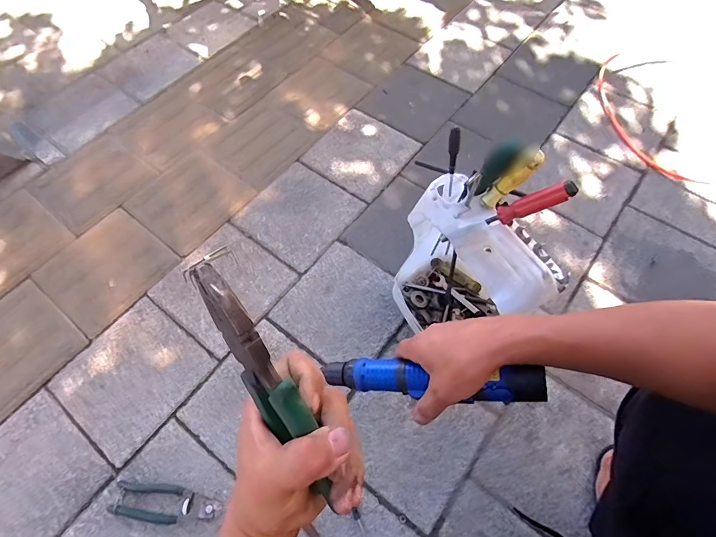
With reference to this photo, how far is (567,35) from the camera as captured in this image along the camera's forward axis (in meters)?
1.225

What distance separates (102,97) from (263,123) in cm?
49.7

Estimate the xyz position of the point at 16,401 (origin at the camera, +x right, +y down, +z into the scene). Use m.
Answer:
(-0.666, 0.260, 0.760)

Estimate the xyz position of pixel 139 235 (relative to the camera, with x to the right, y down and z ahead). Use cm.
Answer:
(-52.5, -8.0, 93.6)

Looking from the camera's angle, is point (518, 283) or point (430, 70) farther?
point (430, 70)

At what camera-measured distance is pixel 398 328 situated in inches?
32.18

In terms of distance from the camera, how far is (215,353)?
0.804 metres

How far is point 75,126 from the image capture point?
1.100 m

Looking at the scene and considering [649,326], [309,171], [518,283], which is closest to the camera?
[649,326]

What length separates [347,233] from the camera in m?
0.931

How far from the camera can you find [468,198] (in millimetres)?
565

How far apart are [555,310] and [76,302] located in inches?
41.05

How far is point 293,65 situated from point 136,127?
1.633 feet

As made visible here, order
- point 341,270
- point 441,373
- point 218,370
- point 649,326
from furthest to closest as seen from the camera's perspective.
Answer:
point 341,270
point 218,370
point 441,373
point 649,326

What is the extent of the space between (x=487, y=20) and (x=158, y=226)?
1.168 metres

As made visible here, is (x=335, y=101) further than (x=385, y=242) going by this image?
Yes

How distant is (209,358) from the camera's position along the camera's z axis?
0.799 metres

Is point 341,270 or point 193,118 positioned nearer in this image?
point 341,270

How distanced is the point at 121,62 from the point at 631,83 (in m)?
1.540

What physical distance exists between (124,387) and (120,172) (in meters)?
0.570

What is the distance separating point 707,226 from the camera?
2.948ft

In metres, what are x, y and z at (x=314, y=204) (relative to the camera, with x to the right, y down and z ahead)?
(-0.110, -0.161, 0.977)

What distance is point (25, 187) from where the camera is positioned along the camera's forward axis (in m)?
1.002
